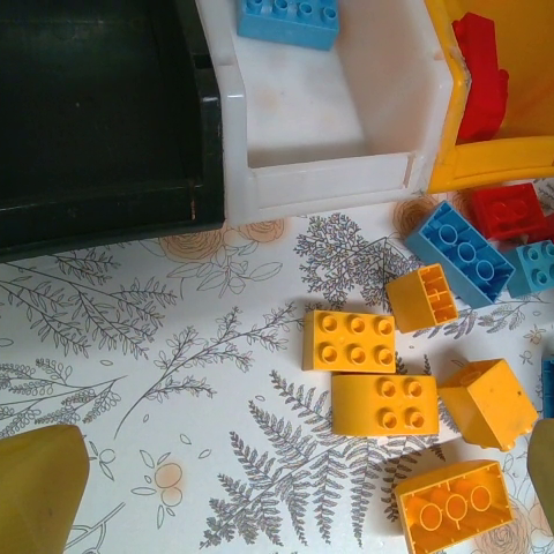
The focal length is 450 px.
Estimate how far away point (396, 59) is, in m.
0.252
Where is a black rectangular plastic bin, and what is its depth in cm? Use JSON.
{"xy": [66, 215], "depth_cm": 19.5}
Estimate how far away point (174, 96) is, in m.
0.235
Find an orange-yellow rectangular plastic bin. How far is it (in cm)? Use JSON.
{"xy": [504, 156], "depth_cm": 27.9}
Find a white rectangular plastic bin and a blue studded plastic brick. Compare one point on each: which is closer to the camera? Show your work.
White rectangular plastic bin: at (319, 179), depth ≈ 23.5 cm
Blue studded plastic brick: at (287, 17), depth ≈ 28.1 cm
Depths: 23.5 < 28.1
Closer to the camera: white rectangular plastic bin
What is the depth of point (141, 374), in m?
0.226
